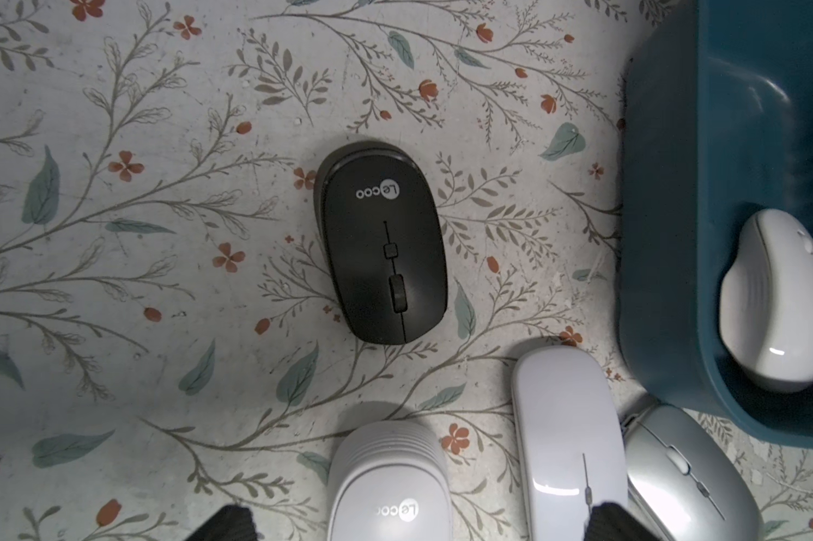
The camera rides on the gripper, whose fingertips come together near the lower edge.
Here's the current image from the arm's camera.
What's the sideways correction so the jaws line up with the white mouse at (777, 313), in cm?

It comes to 20.9 centimeters to the right.

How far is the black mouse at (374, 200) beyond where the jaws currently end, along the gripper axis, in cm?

Estimated 11.1 centimeters.

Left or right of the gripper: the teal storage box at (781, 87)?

Right, that's it.

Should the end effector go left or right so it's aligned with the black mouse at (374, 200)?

Left, judging by the image.

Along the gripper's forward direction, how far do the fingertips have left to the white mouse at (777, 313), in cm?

Around 12.5 centimeters to go.

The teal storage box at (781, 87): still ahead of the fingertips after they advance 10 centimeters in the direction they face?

Yes.

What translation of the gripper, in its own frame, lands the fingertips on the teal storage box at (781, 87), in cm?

The gripper should go 25.8 centimeters to the right, 10.6 centimeters up and 23.3 centimeters forward.

